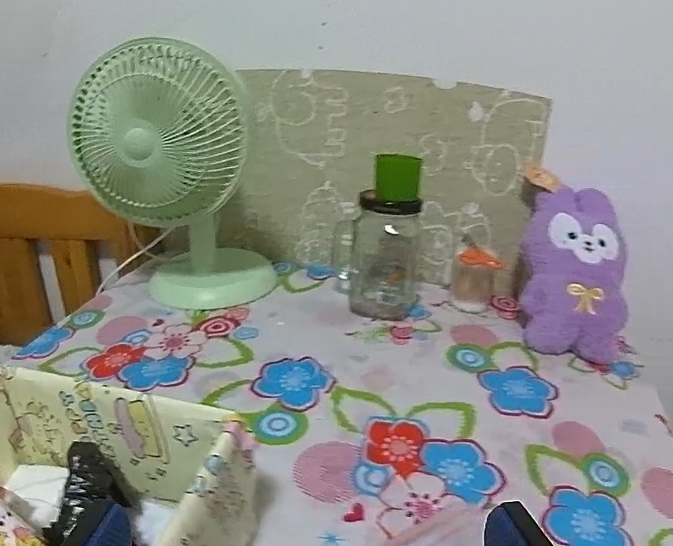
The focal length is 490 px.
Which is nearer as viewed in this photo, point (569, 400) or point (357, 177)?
point (569, 400)

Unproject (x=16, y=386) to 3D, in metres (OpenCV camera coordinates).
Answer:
(-0.214, 0.066, 0.268)

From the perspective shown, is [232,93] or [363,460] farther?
[232,93]

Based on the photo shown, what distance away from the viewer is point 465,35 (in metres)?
0.556

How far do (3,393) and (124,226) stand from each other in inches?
19.20

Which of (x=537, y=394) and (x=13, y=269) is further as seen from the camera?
(x=13, y=269)

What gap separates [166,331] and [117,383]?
0.342 ft

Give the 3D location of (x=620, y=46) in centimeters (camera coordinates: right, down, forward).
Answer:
(36.1, -31.1, 50.3)

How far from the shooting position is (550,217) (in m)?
0.546

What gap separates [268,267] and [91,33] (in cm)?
49.5

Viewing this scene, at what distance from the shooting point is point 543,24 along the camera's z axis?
523mm

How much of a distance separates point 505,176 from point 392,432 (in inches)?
15.36

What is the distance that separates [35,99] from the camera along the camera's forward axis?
2.333 feet

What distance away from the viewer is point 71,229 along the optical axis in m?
0.752

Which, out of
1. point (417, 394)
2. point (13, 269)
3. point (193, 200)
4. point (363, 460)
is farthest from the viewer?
point (13, 269)

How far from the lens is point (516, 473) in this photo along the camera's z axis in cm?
33.7

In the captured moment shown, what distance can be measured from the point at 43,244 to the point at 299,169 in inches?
20.72

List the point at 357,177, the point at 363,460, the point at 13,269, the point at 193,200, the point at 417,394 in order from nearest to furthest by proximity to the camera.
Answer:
the point at 363,460 → the point at 417,394 → the point at 193,200 → the point at 357,177 → the point at 13,269

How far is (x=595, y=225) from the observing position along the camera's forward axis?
0.531 meters

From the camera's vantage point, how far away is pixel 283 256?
724 millimetres

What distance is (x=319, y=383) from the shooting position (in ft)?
1.432

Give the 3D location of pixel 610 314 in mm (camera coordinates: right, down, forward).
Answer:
(312, 33, 493)

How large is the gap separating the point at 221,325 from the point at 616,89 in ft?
1.897
